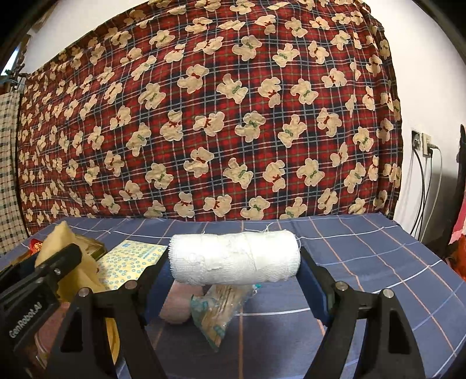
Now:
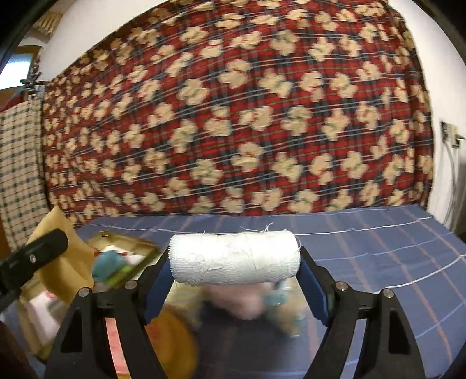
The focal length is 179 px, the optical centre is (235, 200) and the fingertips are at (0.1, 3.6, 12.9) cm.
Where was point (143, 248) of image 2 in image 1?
[93, 248]
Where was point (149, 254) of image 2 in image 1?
[94, 254]
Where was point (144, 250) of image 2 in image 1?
[95, 250]
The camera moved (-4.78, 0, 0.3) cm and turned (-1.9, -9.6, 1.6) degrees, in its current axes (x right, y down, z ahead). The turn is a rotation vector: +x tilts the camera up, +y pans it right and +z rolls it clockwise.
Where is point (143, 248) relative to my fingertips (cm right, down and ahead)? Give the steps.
Same point in image 1: (93, 248)
Lens distortion: too large to triangulate
Depth ≈ 29.2 cm
Right of the camera ≈ -17.0 cm
Down from the camera ≈ 8.8 cm
From the fingertips = (right, down, depth) − fingertips = (-17.0, 8.8, 29.2) − (0.1, 3.6, 12.9) = (-17.1, 5.2, 16.3) cm
Between the fingers? no
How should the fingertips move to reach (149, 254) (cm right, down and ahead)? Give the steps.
Same point in image 1: (94, 254)
Lens distortion: too large to triangulate
Depth ≈ 23.9 cm
Right of the camera ≈ -12.8 cm
Down from the camera ≈ 8.0 cm
From the fingertips = (right, down, depth) − fingertips = (-12.8, 8.0, 23.9) − (0.1, 3.6, 12.9) = (-12.9, 4.4, 11.0) cm
Between the fingers? no
